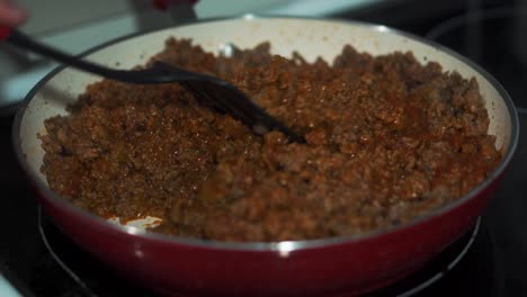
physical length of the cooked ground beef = 9.6 in
